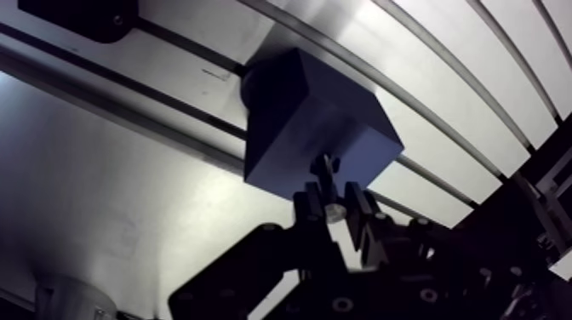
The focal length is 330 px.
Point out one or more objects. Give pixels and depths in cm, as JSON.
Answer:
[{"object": "small dark bolt", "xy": [325, 168], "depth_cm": 18.7}, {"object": "blue block", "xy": [289, 111], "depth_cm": 17.9}]

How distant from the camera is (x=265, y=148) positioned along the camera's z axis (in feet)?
0.630

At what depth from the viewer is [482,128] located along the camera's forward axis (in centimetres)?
26.9

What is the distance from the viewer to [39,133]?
0.794ft

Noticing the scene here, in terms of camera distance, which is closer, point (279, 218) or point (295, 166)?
point (295, 166)

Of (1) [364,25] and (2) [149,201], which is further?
(2) [149,201]

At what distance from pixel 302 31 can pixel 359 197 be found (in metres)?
0.128

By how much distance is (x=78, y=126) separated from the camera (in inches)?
9.46

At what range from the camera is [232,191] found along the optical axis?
0.294m

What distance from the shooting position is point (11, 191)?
288mm

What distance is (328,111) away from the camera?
0.173 meters

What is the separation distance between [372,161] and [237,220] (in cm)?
16.7

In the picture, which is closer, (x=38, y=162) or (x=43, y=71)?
(x=43, y=71)

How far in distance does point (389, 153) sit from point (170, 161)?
17.6 cm

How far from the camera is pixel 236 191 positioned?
0.966 feet

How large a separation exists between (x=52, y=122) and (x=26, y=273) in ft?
1.175

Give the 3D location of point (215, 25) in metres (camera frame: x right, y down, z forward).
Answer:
(-0.040, -0.094, 0.208)

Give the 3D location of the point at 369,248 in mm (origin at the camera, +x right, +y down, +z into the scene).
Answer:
(42, 37, 135)
